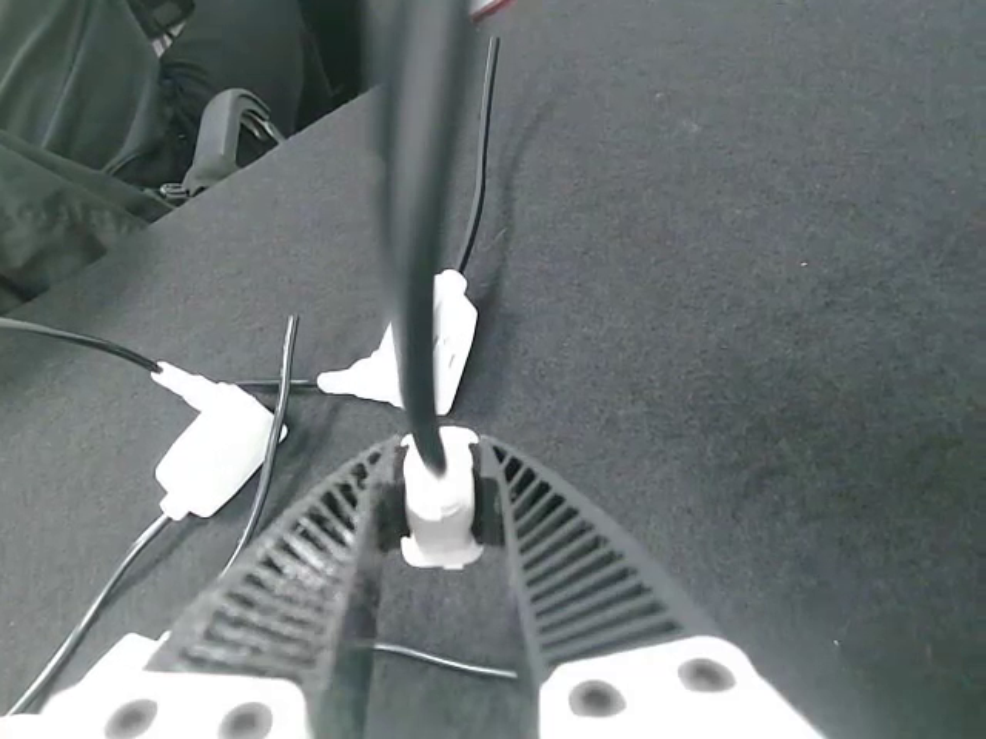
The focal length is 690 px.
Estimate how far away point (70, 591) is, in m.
0.28
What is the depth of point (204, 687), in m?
0.07
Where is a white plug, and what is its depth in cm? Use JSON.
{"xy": [439, 504], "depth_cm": 11.9}
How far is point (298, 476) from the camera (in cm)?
26.7
